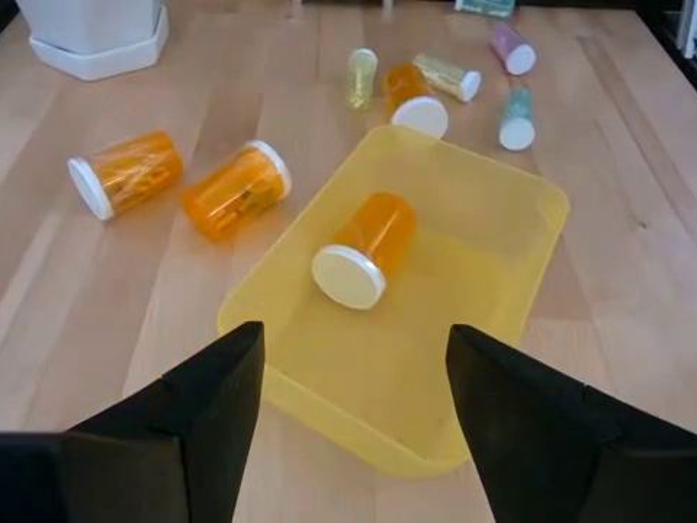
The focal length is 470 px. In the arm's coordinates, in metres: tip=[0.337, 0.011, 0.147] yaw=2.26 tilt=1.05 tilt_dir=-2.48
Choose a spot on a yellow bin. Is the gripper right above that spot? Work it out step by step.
Yellow bin: pixel (357, 382)
Going straight down, the gripper lands at: (326, 511)
Gap right in the picture ≈ 0.019 m
Gap up in the picture ≈ 0.067 m
Picture right, in the arm's axes = (cos(yaw), sin(yaw)) = (cos(2.26), sin(2.26)) = (-0.636, 0.772)
Picture up, in the arm's axes = (-sin(yaw), cos(yaw)) = (-0.772, -0.636)
Move = gap right × picture right + gap up × picture up = 0.019 × (-0.636, 0.772) + 0.067 × (-0.772, -0.636) = (-0.064, -0.028) m
Target = tip + move = (0.337, 0.011) + (-0.064, -0.028) = (0.273, -0.017) m
Length of the move = √((-0.064)² + (-0.028)²) = 0.070 m
Lined up (within 0.02 m)? 0.070 ≥ 0.02, so no
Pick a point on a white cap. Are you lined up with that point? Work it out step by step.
White cap: pixel (347, 275)
Going straight down, the gripper lands at: (326, 511)
Gap right in the picture ≈ 0.013 m
Gap up in the picture ≈ 0.120 m
Picture right, in the arm's axes = (cos(yaw), sin(yaw)) = (cos(2.26), sin(2.26)) = (-0.636, 0.772)
Picture up, in the arm's axes = (-sin(yaw), cos(yaw)) = (-0.772, -0.636)
Move = gap right × picture right + gap up × picture up = 0.013 × (-0.636, 0.772) + 0.120 × (-0.772, -0.636) = (-0.101, -0.066) m
Target = tip + move = (0.337, 0.011) + (-0.101, -0.066) = (0.236, -0.055) m
Length of the move = √((-0.101)² + (-0.066)²) = 0.121 m
Lined up (within 0.02 m)? 0.121 ≥ 0.02, so no
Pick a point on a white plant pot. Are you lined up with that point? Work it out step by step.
White plant pot: pixel (96, 37)
Going straight down, the gripper lands at: (326, 511)
Gap right in the picture ≈ -0.203 m
Gap up in the picture ≈ 0.373 m
Picture right, in the arm's axes = (cos(yaw), sin(yaw)) = (cos(2.26), sin(2.26)) = (-0.636, 0.772)
Picture up, in the arm's axes = (-sin(yaw), cos(yaw)) = (-0.772, -0.636)
Move = gap right × picture right + gap up × picture up = -0.203 × (-0.636, 0.772) + 0.373 × (-0.772, -0.636) = (-0.159, -0.394) m
Target = tip + move = (0.337, 0.011) + (-0.159, -0.394) = (0.178, -0.383) m
Length of the move = √((-0.159)² + (-0.394)²) = 0.425 m
Lined up (within 0.02 m)? 0.425 ≥ 0.02, so no
